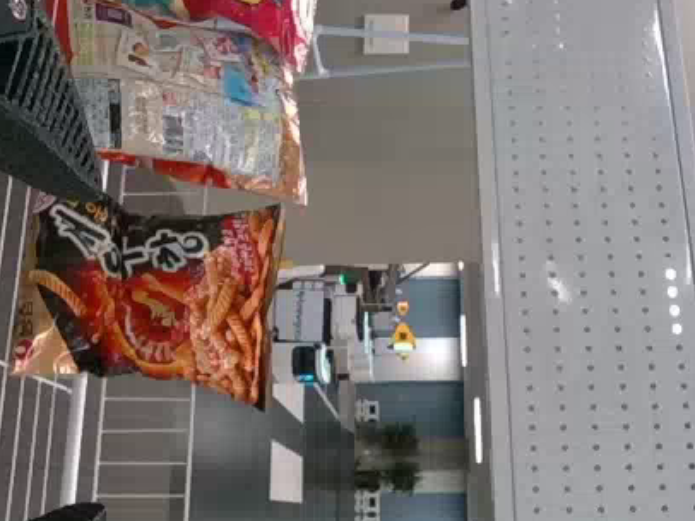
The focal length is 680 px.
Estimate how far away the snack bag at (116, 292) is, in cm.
49.0
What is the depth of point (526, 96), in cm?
61.6
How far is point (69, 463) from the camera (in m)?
0.557
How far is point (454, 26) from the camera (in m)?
1.792
